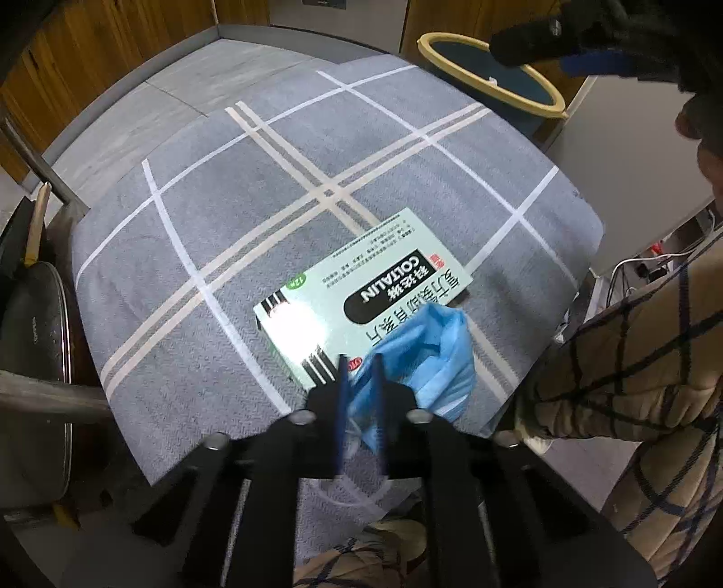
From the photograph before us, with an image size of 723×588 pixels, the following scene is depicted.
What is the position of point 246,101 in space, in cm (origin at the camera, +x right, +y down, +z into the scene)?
(-13.1, -23.0, 24.8)

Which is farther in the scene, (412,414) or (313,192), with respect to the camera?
(313,192)

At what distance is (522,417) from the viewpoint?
0.345 m

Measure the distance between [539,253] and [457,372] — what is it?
158 mm

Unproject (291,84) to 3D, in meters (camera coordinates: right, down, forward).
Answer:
(-0.082, -0.260, 0.262)

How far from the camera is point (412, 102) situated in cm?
25.8

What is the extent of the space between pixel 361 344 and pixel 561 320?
0.169 meters

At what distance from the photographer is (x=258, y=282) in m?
0.182

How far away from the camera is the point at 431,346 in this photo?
0.125 metres

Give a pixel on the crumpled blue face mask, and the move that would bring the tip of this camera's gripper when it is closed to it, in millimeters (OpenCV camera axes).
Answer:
[420, 344], offset (29, -13, -6)

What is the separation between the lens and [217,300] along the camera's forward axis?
0.175 metres

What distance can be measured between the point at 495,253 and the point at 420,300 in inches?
3.45

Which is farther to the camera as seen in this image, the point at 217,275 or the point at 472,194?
the point at 472,194

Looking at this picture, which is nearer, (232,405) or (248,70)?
(232,405)

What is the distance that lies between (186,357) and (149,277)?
0.251 feet

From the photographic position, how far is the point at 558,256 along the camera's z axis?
0.203 metres

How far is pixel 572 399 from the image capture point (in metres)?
0.244

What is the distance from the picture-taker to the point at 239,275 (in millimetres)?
182
